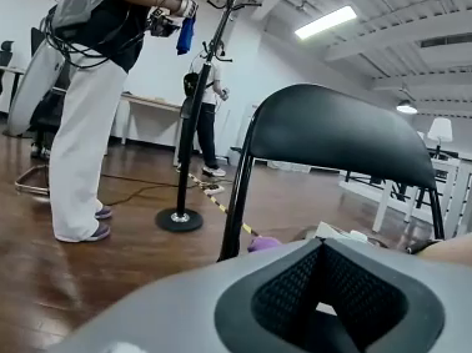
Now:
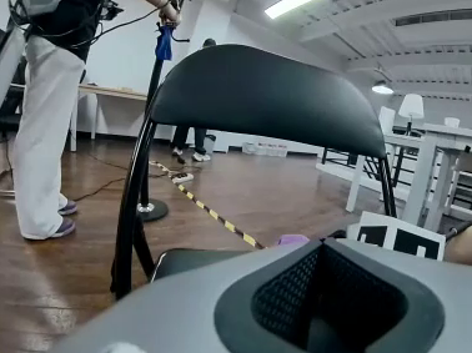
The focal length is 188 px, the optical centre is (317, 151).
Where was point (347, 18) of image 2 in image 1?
[374, 39]
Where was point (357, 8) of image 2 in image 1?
[384, 29]
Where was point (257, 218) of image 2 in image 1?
[287, 233]
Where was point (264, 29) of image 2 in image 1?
[292, 48]
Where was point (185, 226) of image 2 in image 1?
[219, 238]
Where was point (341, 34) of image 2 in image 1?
[367, 54]
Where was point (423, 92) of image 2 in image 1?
[447, 112]
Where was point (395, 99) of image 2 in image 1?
[418, 118]
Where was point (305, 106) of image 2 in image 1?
[373, 144]
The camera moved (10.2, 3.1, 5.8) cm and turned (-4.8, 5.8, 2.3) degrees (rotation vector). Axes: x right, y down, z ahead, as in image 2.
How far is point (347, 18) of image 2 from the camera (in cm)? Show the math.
Match in image 1: (374, 39)
Lens distortion: too large to triangulate
Depth by eye ≈ 290.6 cm
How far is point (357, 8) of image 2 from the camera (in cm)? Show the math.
Match in image 1: (384, 29)
Lens distortion: too large to triangulate
Depth by eye ≈ 274.1 cm
